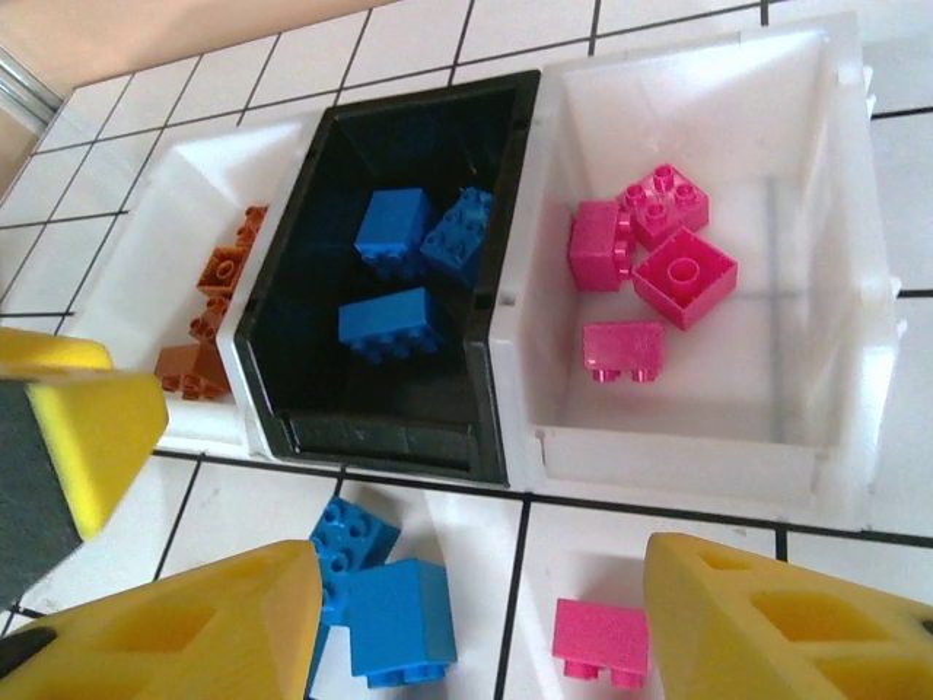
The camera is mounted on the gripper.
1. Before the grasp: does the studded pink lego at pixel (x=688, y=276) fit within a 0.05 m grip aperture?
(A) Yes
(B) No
A
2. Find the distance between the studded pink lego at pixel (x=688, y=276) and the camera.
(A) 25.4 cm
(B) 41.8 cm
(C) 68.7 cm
A
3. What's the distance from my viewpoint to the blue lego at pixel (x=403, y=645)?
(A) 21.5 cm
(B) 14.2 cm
A
